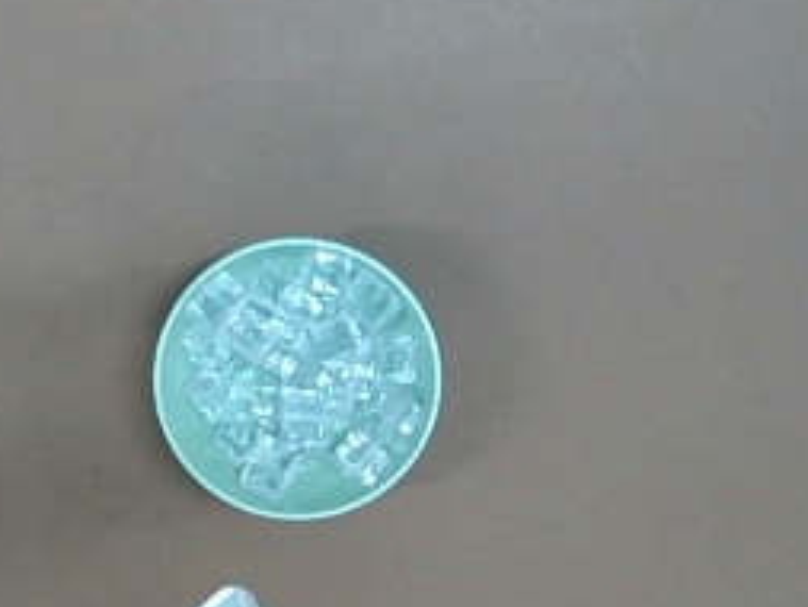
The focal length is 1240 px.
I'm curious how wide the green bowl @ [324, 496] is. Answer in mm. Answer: 134 millimeters
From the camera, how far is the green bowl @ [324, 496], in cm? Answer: 59.5 centimeters
